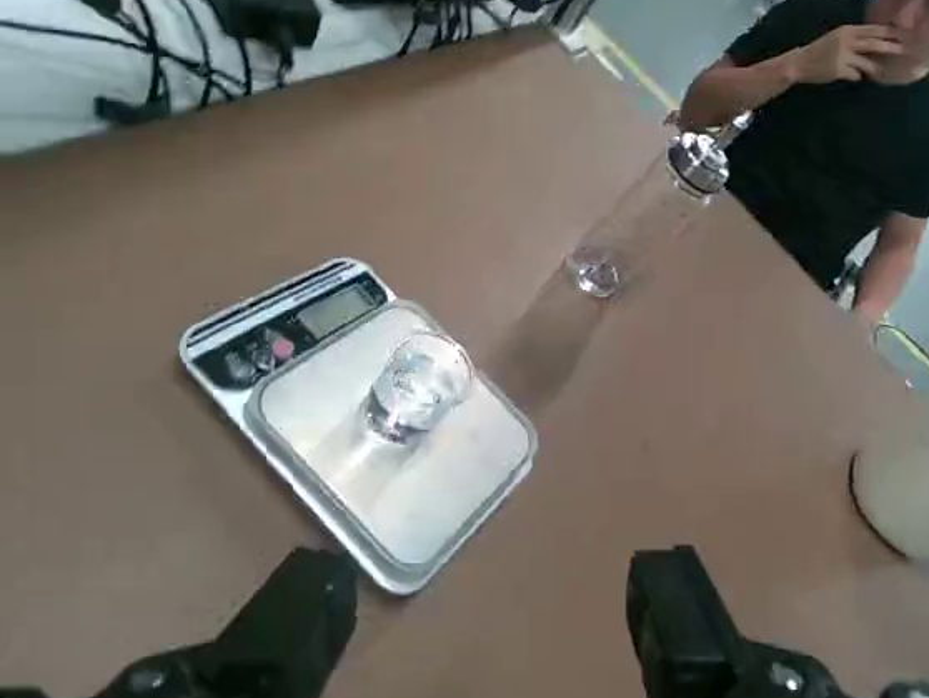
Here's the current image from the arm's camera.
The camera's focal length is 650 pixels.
**The scale — how wide is it in reality?**
About 0.125 m across.

**The length of the scale is what?**
Somewhere around 0.204 m.

**how far the person @ x=849, y=110 from the scale @ x=352, y=417**
Around 1.181 m.

